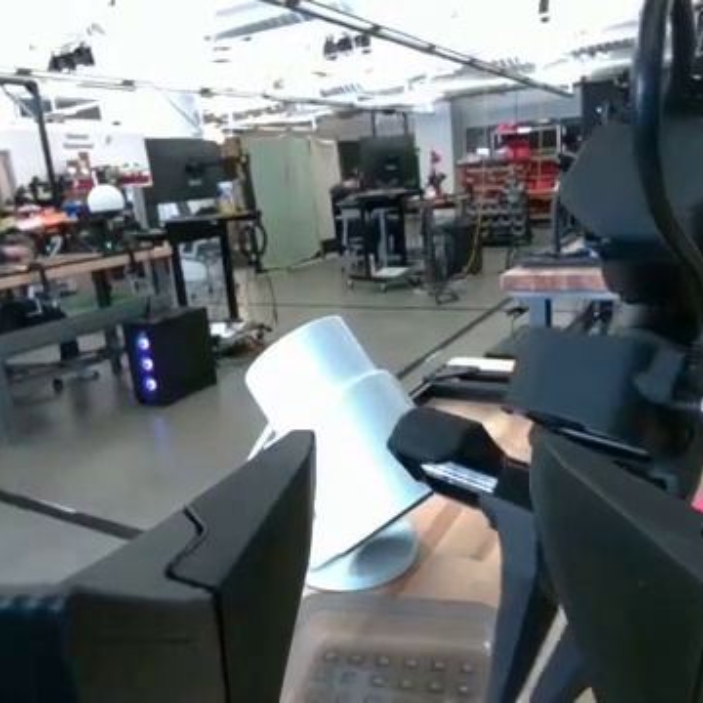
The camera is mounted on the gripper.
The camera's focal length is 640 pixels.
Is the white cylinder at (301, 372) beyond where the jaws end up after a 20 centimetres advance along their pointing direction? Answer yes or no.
yes
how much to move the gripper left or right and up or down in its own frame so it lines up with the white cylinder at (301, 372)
6.4 centimetres to the left / 10.7 centimetres down
